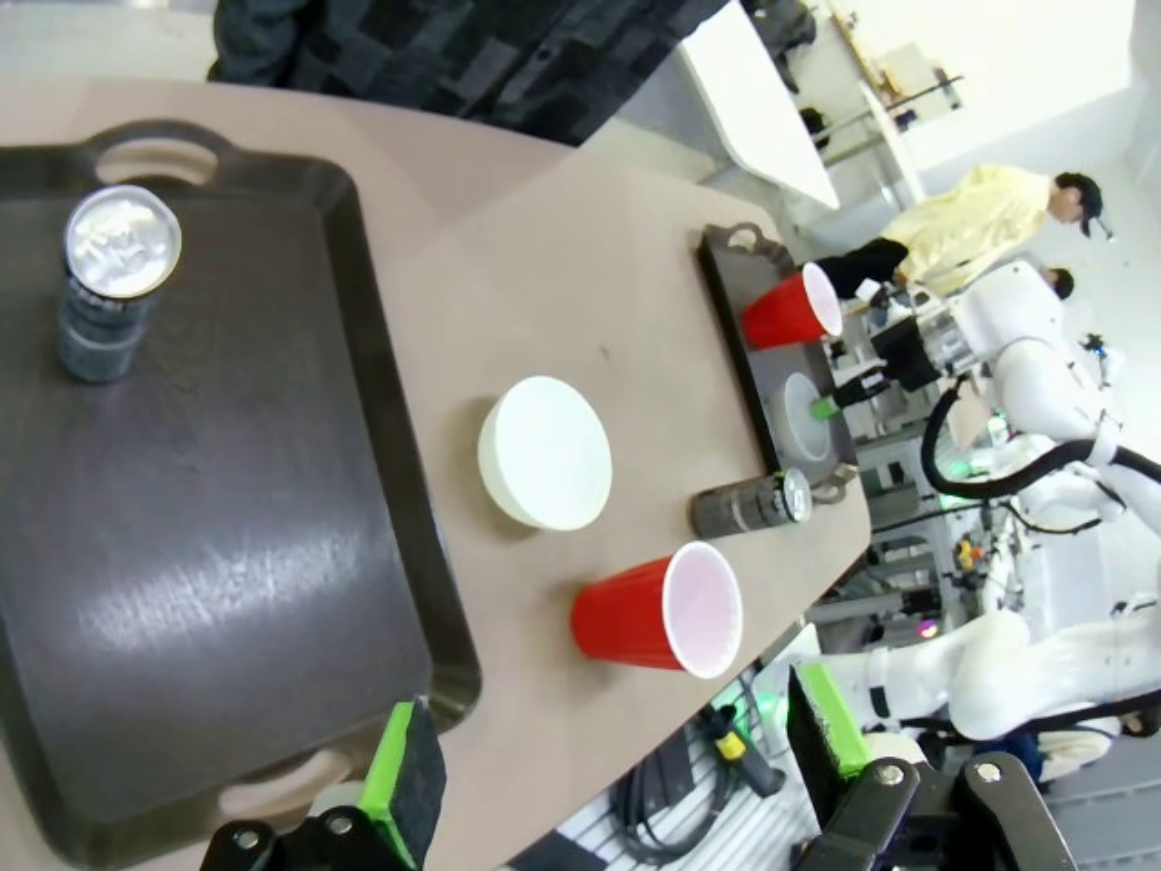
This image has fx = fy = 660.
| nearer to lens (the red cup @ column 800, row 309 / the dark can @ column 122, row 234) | the dark can |
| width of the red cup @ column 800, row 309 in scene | 77 mm |
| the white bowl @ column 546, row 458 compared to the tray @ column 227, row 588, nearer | the tray |
